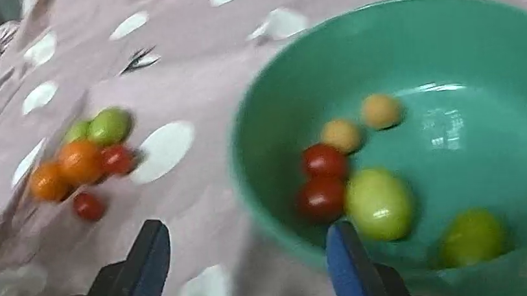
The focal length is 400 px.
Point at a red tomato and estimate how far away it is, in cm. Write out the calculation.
Location: (319, 203)
Endpoints: (318, 222), (322, 176)
Size in pixels = sqrt((322 - 318)^2 + (222 - 176)^2) = 46 px
Real size: about 2.8 cm
Depth = focal length * real size / size in pixels = 400 * 2.8 / 46 = 24.3 cm
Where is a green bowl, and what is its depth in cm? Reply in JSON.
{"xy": [502, 129], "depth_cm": 22.6}
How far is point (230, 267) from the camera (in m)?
0.207
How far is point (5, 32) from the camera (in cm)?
79.7
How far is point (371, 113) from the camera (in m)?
0.273
